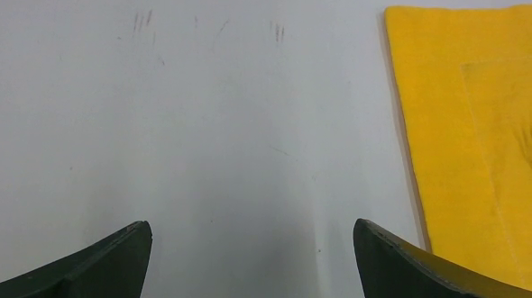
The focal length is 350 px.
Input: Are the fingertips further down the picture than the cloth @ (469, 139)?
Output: yes
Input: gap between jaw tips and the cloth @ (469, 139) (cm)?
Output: 14.2 centimeters
